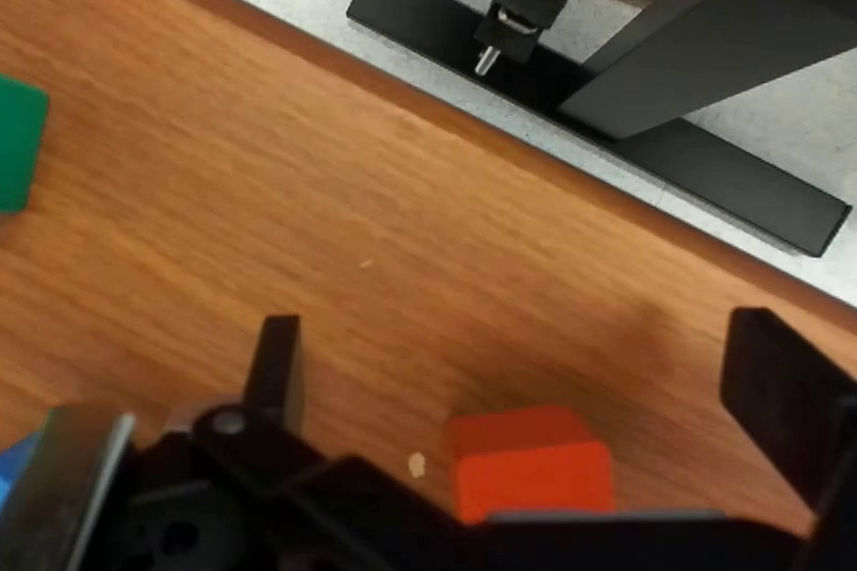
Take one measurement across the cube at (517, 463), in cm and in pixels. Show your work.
Real size: about 2.9 cm
Endpoints: (449, 470), (610, 455)
Apparent size = sqrt((610 - 449)^2 + (470 - 455)^2) = 162 px
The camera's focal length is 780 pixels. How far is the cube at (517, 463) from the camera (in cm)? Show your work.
Distance = focal length * real size / apparent size = 780 * 2.9 / 162 = 14.0 cm
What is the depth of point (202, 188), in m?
0.18
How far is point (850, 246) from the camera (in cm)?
89.7
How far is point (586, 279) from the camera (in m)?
0.17
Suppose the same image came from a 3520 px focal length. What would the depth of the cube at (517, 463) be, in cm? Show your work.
Distance = focal length * real size / apparent size = 3520 * 2.9 / 162 = 63.0 cm
